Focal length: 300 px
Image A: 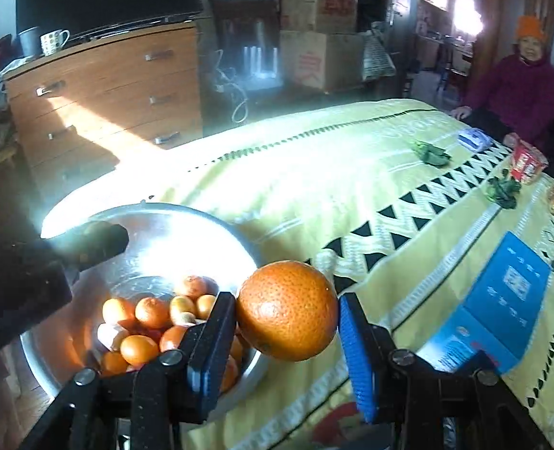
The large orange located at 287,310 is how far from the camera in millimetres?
102 millimetres
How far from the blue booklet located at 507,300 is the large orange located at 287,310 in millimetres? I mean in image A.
240 millimetres
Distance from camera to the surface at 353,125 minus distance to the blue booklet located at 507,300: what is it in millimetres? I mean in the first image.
585 millimetres
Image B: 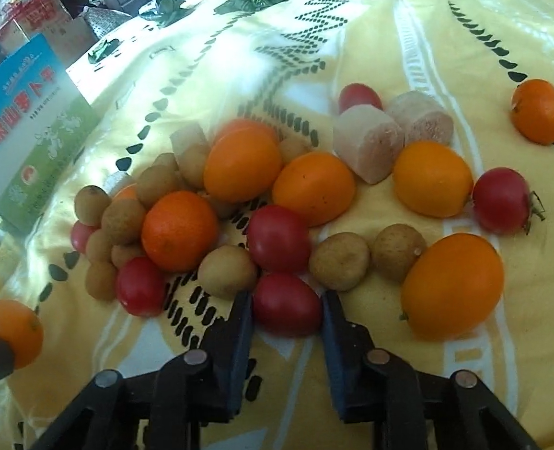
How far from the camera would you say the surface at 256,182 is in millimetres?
136 millimetres
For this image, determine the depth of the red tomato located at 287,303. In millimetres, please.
104 millimetres
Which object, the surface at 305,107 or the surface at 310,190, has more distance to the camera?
the surface at 305,107
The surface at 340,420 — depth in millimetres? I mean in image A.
232 millimetres
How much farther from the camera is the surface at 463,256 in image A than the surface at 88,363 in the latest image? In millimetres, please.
316 millimetres
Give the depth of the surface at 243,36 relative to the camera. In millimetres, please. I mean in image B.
270 millimetres
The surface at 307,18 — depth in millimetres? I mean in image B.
302 millimetres
